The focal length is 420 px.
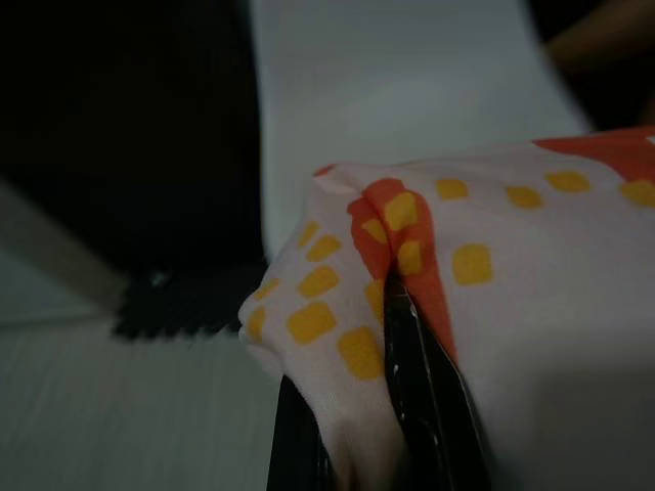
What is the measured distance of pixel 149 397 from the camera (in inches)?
34.48

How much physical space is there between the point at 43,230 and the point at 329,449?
1033 millimetres

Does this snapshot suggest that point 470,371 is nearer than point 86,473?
Yes

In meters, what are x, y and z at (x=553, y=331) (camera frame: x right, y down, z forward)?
(0.037, 0.015, 0.069)

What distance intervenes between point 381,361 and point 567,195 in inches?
2.09

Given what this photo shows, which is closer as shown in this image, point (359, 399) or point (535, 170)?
point (359, 399)

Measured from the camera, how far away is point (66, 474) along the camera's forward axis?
834 mm

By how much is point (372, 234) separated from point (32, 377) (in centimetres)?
115.5

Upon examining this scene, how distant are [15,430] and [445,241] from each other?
115.0cm

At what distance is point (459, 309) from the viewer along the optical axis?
0.076 metres

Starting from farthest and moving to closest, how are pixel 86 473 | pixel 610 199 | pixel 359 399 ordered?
pixel 86 473 > pixel 610 199 > pixel 359 399

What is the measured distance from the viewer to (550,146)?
0.108m

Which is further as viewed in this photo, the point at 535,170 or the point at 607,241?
the point at 535,170

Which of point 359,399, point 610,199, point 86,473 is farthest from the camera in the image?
point 86,473

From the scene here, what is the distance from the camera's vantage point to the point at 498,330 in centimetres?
7.2

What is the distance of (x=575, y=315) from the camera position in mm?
69

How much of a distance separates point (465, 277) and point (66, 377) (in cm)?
110.6

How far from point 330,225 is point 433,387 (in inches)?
1.72

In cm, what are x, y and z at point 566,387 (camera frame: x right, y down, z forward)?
(3.8, 2.3, 6.7)

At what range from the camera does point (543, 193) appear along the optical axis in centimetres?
8.7

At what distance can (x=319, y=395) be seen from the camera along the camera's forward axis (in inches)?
2.42

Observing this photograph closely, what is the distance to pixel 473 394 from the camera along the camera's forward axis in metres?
0.069

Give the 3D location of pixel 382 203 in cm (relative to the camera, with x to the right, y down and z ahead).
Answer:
(1.2, -1.0, 9.7)
